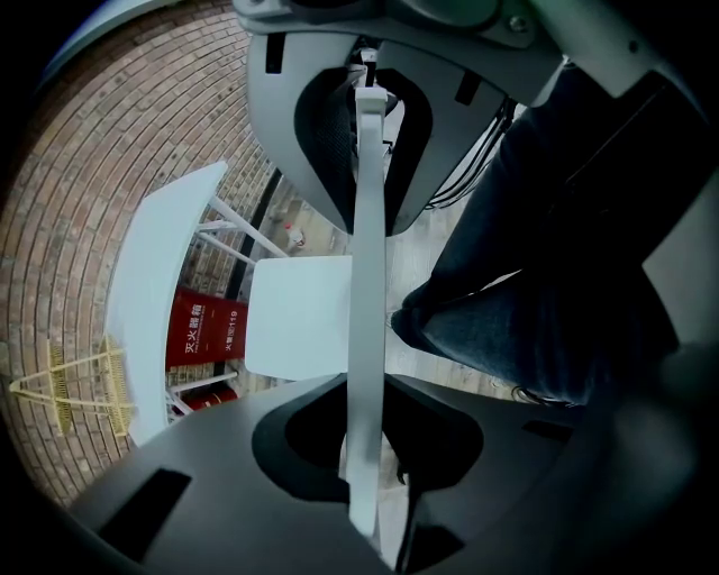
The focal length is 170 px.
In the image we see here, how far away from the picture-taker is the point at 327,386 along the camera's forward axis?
79 millimetres

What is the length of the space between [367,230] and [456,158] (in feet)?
0.200

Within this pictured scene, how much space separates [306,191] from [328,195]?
0.044 ft

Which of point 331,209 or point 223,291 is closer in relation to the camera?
point 331,209

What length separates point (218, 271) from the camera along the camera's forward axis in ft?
2.599

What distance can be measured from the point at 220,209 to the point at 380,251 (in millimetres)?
528

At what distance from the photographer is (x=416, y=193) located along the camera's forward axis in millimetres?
84

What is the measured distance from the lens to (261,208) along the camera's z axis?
105.2 cm

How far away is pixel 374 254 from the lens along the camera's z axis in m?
0.097

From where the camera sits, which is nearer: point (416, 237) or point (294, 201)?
point (416, 237)

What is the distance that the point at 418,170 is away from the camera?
72 mm

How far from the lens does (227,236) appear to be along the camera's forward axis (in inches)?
32.62

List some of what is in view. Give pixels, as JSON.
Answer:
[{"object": "red box", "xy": [205, 329]}]

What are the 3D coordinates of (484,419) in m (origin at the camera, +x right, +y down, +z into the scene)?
(0.041, 0.044, 0.042)

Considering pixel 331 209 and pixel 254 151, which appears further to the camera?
pixel 254 151

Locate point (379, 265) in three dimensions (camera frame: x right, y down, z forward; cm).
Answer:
(0.9, -1.4, 9.6)

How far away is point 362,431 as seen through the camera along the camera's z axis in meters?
0.071

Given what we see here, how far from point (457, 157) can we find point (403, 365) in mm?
890
